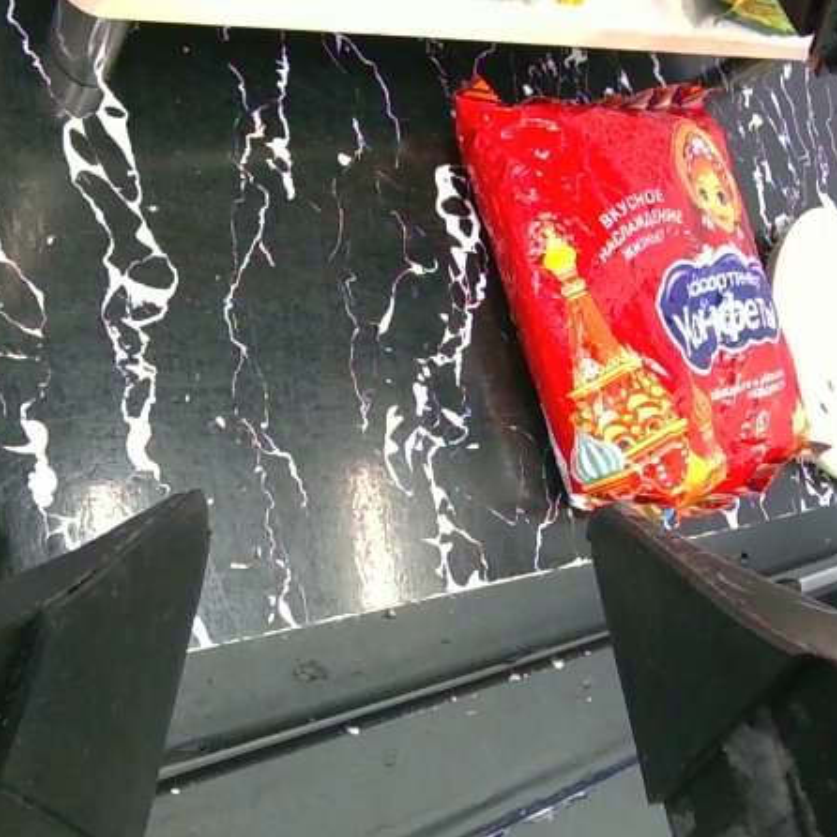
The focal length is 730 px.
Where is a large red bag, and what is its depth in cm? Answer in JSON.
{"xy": [608, 201], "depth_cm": 34.8}
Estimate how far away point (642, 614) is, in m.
0.123
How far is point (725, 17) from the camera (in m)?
0.390
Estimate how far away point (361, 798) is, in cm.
28.4
